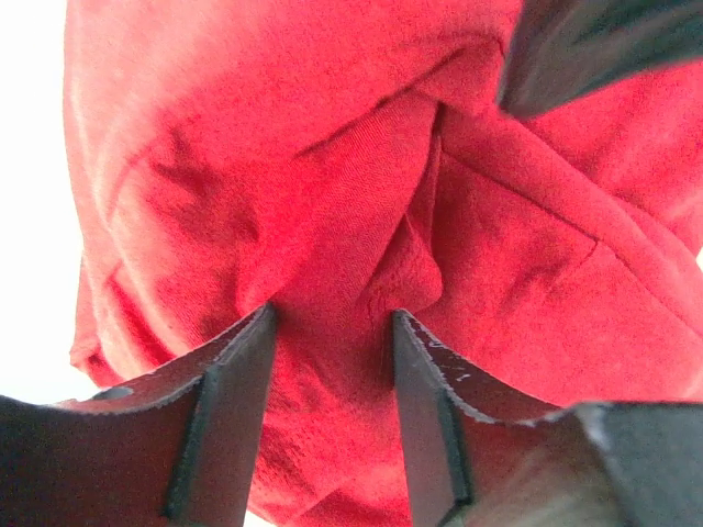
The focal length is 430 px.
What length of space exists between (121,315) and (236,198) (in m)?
0.061

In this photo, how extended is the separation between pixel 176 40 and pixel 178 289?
71 millimetres

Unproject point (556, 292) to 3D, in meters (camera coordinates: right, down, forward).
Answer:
(0.073, 0.009, 0.151)

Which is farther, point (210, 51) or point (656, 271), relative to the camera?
point (656, 271)

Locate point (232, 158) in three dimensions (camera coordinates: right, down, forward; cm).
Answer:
(-3.4, -3.2, 12.6)

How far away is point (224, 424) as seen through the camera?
0.092 meters

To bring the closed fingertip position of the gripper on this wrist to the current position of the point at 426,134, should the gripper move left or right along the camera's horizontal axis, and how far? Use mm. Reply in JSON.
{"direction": "right", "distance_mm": 29}

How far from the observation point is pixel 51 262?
0.617ft

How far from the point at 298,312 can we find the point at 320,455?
0.056 m

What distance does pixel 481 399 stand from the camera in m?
0.074

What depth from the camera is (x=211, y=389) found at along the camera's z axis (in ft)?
0.272

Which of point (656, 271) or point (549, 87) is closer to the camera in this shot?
point (549, 87)

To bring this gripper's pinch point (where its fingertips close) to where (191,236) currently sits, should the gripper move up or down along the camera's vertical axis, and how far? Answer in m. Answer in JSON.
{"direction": "up", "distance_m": 0.027}

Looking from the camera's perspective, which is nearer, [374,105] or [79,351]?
[374,105]

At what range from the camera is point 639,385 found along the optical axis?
161 mm

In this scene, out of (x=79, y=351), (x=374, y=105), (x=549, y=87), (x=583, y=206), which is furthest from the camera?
(x=79, y=351)

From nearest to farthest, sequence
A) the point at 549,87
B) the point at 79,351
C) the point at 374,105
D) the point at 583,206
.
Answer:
1. the point at 549,87
2. the point at 374,105
3. the point at 583,206
4. the point at 79,351

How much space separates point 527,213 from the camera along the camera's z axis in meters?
0.147

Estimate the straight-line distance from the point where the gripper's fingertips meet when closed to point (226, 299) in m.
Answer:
0.036

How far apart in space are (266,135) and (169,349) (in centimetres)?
8.3

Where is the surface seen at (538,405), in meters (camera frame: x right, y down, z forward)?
(0.031, 0.023, 0.070)

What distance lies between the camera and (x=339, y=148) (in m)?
0.128

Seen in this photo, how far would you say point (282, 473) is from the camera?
154 millimetres

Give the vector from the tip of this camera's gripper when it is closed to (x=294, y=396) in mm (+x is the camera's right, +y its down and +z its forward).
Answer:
(-13, 28, 1)

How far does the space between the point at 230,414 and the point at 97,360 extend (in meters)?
0.132

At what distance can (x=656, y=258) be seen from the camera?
14.5 centimetres

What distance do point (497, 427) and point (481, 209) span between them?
0.117 meters
